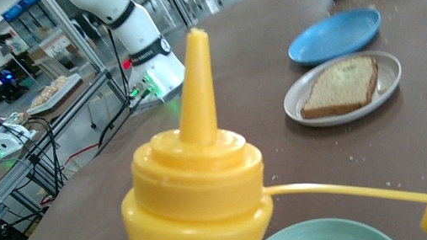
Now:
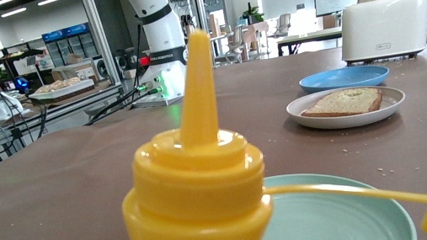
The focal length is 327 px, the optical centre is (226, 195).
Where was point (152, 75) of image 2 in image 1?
[138, 76]
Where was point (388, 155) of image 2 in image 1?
[393, 159]
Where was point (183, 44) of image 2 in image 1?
[158, 34]
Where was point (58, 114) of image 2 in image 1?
[62, 125]
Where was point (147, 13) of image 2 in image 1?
[113, 18]
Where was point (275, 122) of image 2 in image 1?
[277, 119]
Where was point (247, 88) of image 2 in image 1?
[236, 61]
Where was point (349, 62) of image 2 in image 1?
out of view
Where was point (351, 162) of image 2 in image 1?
[360, 176]
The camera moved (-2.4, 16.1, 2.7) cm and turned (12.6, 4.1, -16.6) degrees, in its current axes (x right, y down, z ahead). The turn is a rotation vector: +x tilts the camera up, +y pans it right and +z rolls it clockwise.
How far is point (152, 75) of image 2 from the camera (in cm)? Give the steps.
In image 1: (138, 76)
Lens distortion: small
With the camera's turn undone = (138, 76) rotated by (-12.6, -4.1, 16.6) degrees = (145, 128)
Disparity in y = 128 - 75 = 53 px
Pixels from centre = 128 - 195 = -67 px
Depth = (focal length * move down - pixels from centre * move ahead) / disparity = (327 * 16.1 - (-67) * 2.7) / 53 = (5264.7 - (-180.9)) / 53 = 5445.6 / 53 = 102.7 cm
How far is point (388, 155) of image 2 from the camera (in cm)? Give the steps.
In image 1: (393, 159)
Lens distortion: small
With the camera's turn undone = (393, 159) rotated by (-12.6, -4.1, 16.6) degrees = (360, 275)
Disparity in y = 275 - 155 = 120 px
Pixels from centre = 275 - 195 = 80 px
Depth = (focal length * move down - pixels from centre * move ahead) / disparity = (327 * 16.1 - 80 * 2.7) / 120 = (5264.7 - 216) / 120 = 5048.7 / 120 = 42.1 cm
